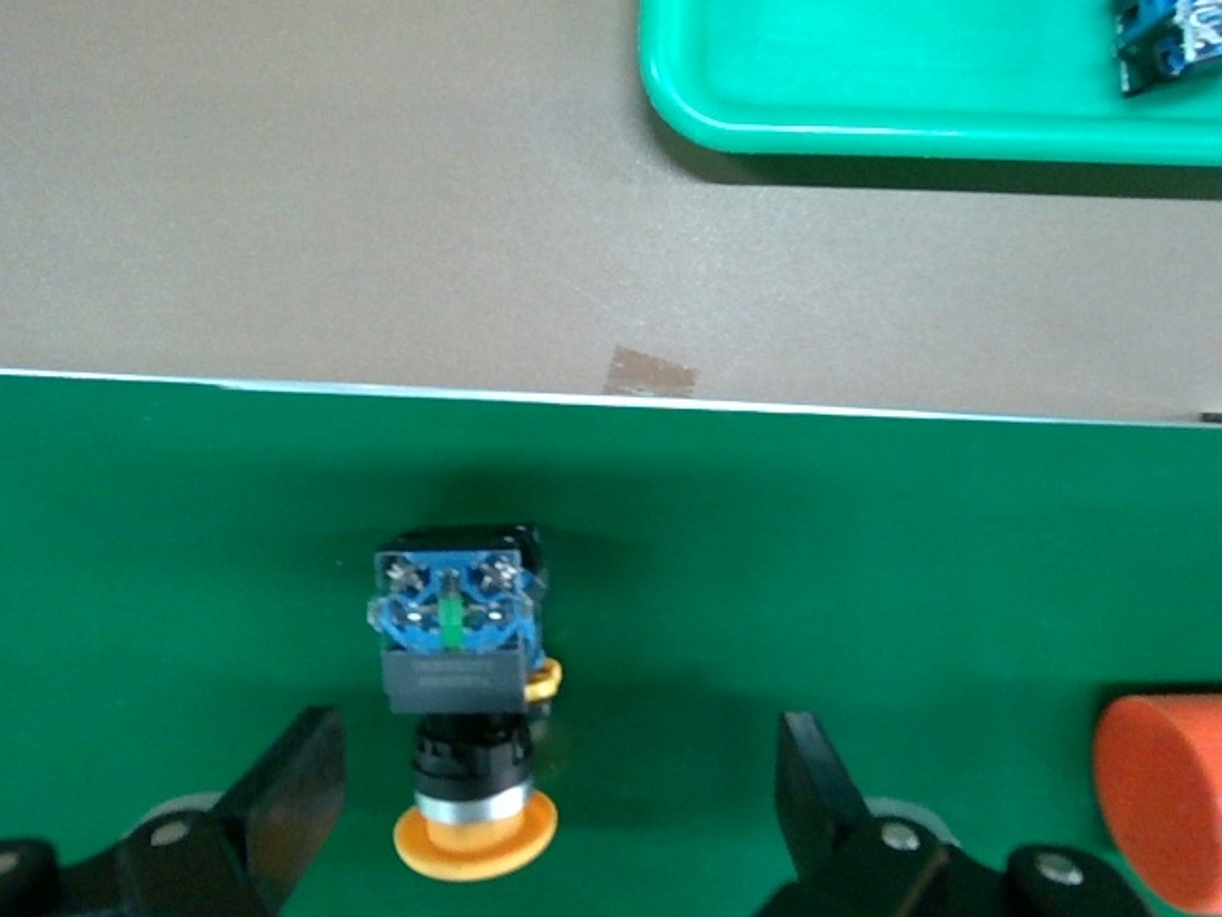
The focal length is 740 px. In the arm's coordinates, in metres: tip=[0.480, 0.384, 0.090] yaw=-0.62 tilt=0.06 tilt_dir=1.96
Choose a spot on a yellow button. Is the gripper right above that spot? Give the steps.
Yellow button: pixel (457, 698)
Where the gripper would land: (579, 682)
Error right in the picture ≈ -0.024 m
Error up in the picture ≈ 0.009 m (measured parallel to the ground, though from here the point appears below the landing spot)
Picture right, in the arm's axes = (cos(yaw), sin(yaw)) = (cos(-0.62), sin(-0.62)) = (0.814, -0.581)
Picture up, in the arm's axes = (-sin(yaw), cos(yaw)) = (0.581, 0.814)
Move = error right × picture right + error up × picture up = -0.024 × (0.814, -0.581) + 0.009 × (0.581, 0.814) = (-0.014, 0.021) m
New position = tip + move = (0.480, 0.384) + (-0.014, 0.021) = (0.466, 0.405) m
Length of the move = √((-0.014)² + 0.021²) = 0.025 m
Lined up (within 0.02 m)? 0.025 ≥ 0.02, so no
